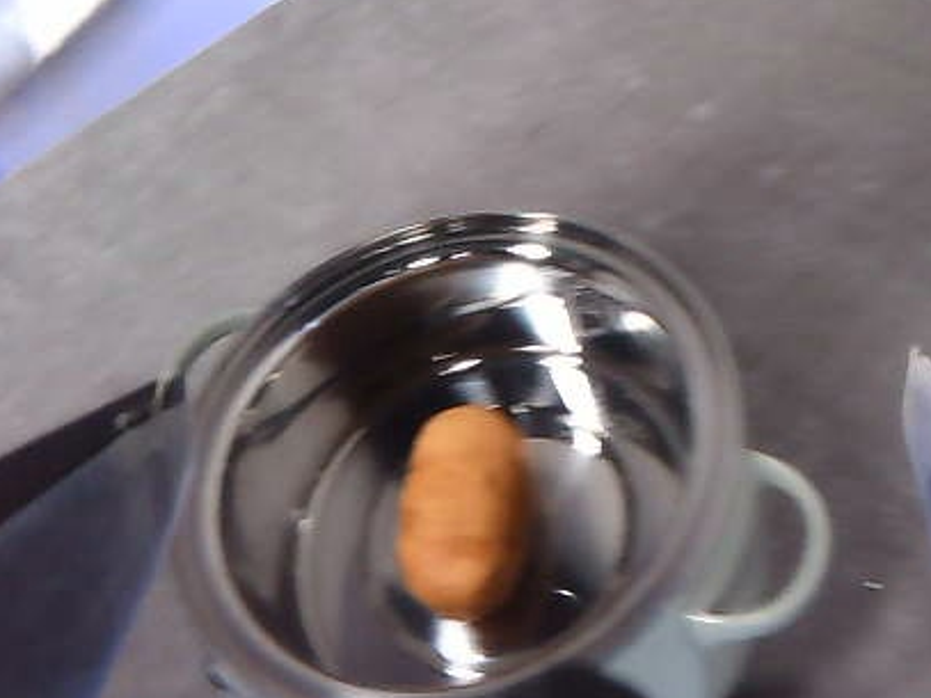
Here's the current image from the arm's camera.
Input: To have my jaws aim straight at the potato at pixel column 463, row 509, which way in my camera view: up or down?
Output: down
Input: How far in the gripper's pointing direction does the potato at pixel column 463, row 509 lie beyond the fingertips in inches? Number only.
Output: 9.4
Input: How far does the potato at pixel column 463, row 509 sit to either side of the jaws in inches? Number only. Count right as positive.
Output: -1.5
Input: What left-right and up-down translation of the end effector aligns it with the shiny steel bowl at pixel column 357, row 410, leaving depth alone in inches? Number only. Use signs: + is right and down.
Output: (-4.0, 8.5)
